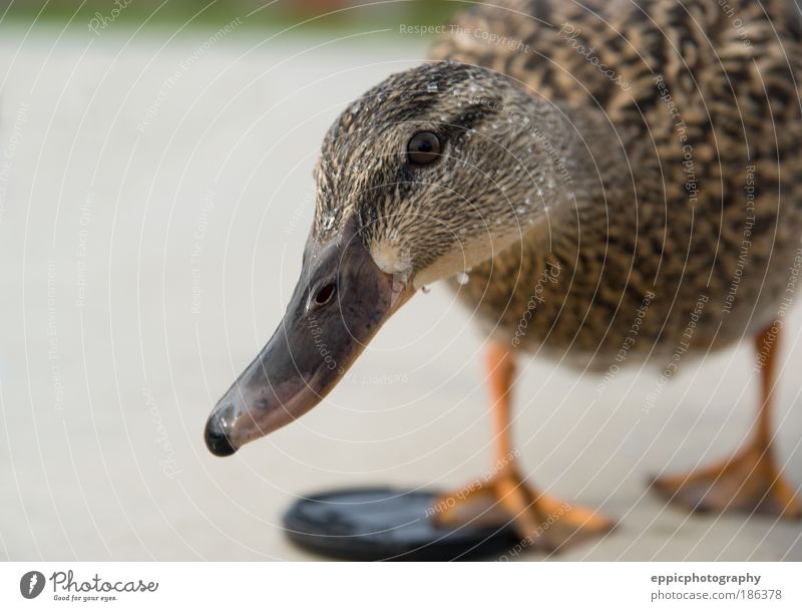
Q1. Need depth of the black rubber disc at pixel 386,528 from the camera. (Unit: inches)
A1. Its depth is about 17.6 in.

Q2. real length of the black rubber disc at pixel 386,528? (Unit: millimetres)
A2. About 65 mm.

